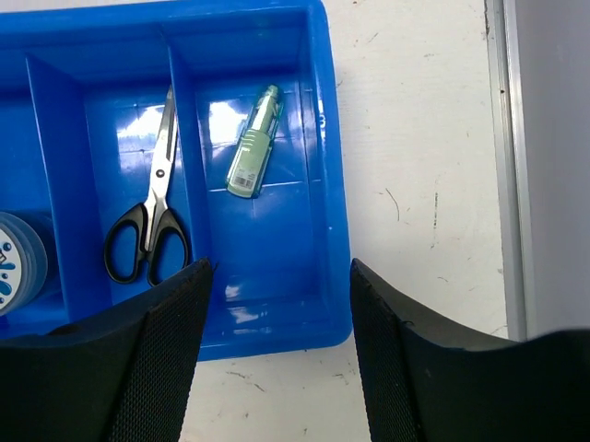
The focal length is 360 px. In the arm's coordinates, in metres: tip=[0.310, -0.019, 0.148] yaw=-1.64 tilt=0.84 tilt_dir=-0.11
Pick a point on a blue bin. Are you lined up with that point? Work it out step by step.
Blue bin: pixel (293, 221)
Spot straight below the gripper: (279, 239)
Gap right in the picture ≈ 0.011 m
Gap up in the picture ≈ 0.015 m
Picture right, in the arm's axes = (cos(yaw), sin(yaw)) = (cos(-1.64), sin(-1.64)) = (-0.069, -0.998)
Picture up, in the arm's axes = (-sin(yaw), cos(yaw)) = (0.998, -0.069)
Move = gap right × picture right + gap up × picture up = 0.011 × (-0.069, -0.998) + 0.015 × (0.998, -0.069) = (0.014, -0.012) m
Target = tip + move = (0.310, -0.019) + (0.014, -0.012) = (0.324, -0.031) m
Length of the move = √(0.014² + (-0.012)²) = 0.018 m
Lined up (within 0.02 m)? 0.018 < 0.02, so yes
